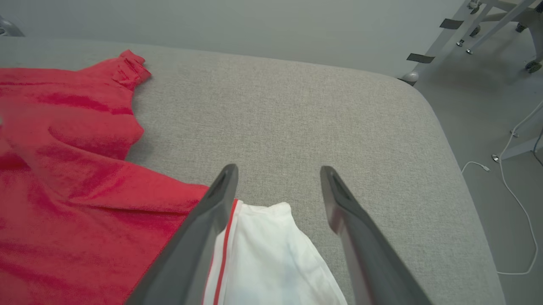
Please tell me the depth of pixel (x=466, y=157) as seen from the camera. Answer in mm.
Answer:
817 millimeters.
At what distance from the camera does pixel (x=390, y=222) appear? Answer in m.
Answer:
0.221 meters.
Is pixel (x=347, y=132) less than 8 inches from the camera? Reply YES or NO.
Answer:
NO.
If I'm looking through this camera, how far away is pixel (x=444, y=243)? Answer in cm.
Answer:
21.8 centimeters.
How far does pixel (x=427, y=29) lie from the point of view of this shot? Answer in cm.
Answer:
46.6 centimeters.
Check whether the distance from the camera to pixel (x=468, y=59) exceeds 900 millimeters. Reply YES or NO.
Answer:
YES.
